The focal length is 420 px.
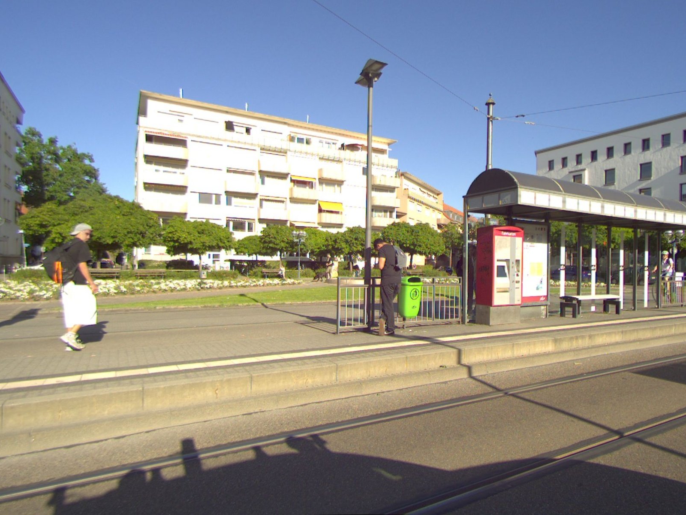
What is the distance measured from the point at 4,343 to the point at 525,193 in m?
8.69

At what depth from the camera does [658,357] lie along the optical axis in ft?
22.3

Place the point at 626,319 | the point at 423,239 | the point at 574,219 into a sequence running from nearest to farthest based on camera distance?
the point at 626,319 → the point at 574,219 → the point at 423,239

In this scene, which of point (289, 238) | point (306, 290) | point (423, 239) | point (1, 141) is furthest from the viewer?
point (1, 141)

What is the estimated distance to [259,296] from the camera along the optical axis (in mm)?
15367

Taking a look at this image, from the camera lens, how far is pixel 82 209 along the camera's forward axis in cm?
2960

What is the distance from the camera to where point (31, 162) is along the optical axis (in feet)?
201

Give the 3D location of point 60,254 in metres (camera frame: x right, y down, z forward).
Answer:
(-3.74, -0.04, 5.82)

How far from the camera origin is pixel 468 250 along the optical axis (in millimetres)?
9814

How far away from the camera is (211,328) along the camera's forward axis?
7759mm

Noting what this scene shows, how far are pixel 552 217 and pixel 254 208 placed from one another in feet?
146

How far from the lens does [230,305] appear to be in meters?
13.5

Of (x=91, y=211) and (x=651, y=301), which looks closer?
(x=651, y=301)

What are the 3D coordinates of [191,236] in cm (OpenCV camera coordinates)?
(-1117, -148, 3182)

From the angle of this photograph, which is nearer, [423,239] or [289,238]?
[289,238]

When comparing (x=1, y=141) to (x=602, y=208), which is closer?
(x=602, y=208)

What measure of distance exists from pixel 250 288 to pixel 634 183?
166ft

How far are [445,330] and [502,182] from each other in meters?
2.82

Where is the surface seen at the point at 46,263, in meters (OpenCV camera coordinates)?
(-3.79, 0.08, 5.64)

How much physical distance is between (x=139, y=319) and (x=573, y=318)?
31.2ft

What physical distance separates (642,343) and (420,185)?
242 feet

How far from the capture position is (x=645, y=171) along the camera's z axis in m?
53.1

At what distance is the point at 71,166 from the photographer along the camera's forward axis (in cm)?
6413
